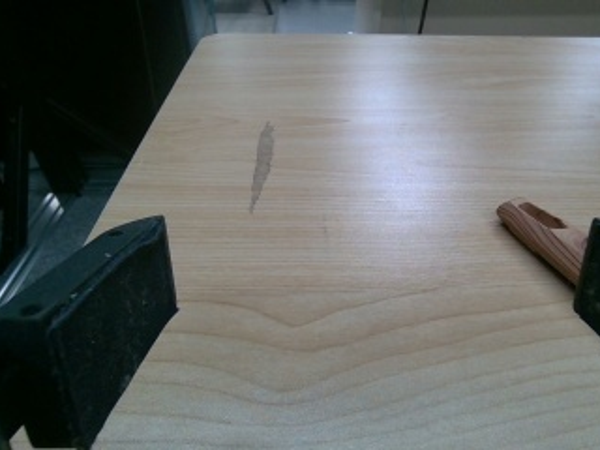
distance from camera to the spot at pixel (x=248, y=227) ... 19 centimetres
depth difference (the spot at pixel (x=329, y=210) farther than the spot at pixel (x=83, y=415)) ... 13 centimetres
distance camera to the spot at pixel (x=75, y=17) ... 109 centimetres
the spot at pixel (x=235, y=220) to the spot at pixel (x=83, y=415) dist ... 13 centimetres
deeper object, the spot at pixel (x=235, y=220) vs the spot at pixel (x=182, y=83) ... The spot at pixel (x=182, y=83)
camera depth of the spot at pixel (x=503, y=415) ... 12 centimetres
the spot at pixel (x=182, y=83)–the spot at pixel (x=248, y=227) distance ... 18 centimetres
